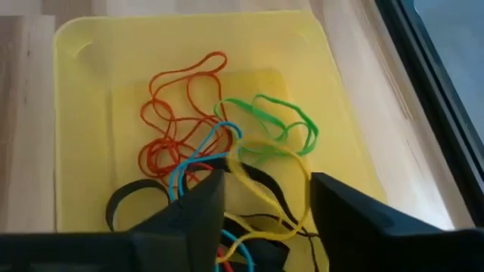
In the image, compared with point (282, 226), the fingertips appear higher.
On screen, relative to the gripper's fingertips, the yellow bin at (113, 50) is higher.
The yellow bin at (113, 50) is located 15.3 centimeters from the end effector's fingertips.
